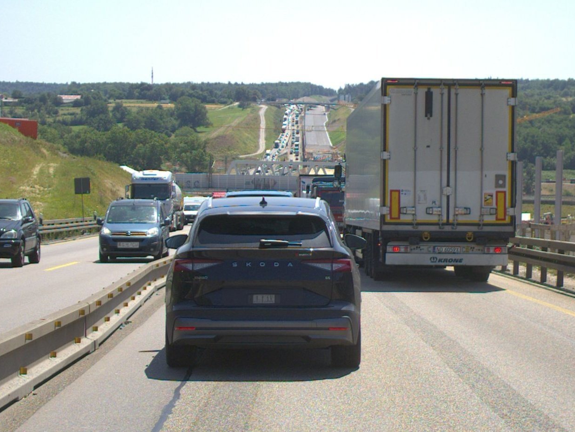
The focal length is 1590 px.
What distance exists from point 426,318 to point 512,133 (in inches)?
356

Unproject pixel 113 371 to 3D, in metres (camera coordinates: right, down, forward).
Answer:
(-1.60, 1.42, 14.70)

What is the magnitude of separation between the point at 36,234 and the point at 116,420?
99.6 ft

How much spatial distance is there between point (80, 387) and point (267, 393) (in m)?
1.62

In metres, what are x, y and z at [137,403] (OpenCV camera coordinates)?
(-1.16, 1.44, 12.31)

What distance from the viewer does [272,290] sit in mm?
13788

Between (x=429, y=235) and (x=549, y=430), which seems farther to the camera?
(x=429, y=235)

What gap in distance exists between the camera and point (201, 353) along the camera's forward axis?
14254 mm

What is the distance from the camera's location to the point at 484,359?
1615cm

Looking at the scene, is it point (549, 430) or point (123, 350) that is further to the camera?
point (123, 350)

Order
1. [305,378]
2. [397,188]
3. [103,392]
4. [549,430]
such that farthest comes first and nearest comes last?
1. [397,188]
2. [305,378]
3. [103,392]
4. [549,430]

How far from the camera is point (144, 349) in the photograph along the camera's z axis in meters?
16.9

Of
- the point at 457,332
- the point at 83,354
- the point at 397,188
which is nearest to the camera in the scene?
the point at 83,354

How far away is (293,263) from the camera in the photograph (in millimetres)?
13770

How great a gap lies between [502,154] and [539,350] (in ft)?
43.0

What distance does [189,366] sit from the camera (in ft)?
47.2

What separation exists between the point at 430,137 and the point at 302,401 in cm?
1799

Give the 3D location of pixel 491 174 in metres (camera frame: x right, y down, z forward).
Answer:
(3.85, -0.77, 30.12)

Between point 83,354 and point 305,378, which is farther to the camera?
point 83,354

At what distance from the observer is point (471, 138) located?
3007cm

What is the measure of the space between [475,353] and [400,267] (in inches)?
624

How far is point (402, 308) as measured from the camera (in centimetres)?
2392

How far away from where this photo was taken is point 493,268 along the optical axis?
32715 millimetres
